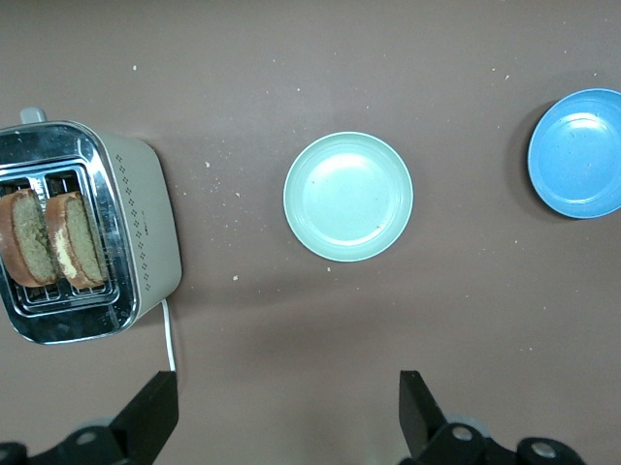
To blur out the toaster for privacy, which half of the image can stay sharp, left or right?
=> right
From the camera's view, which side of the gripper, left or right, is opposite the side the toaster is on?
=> right
